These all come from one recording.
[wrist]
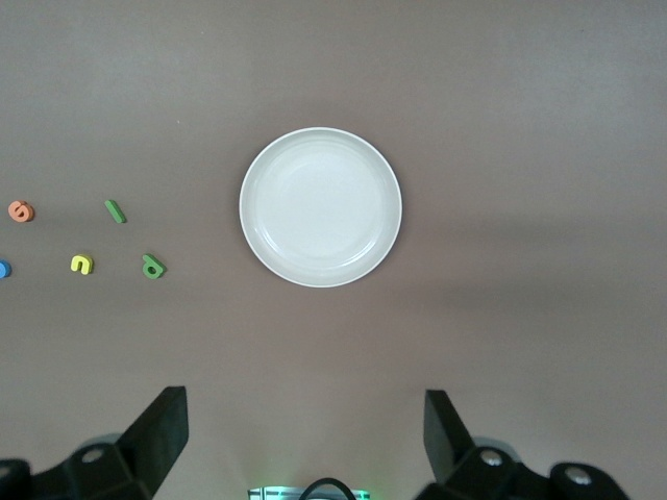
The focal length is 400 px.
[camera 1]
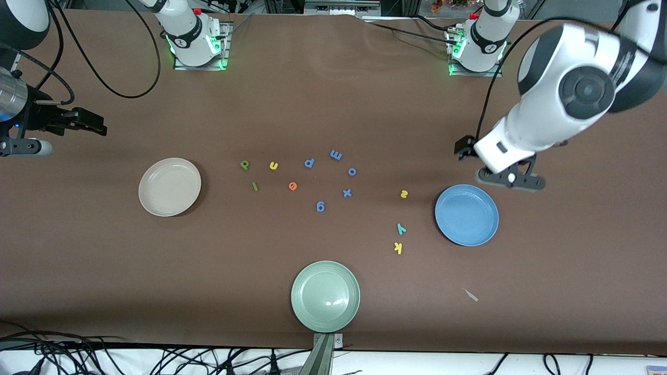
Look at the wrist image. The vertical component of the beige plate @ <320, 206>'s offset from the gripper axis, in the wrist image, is 7.6 cm up.
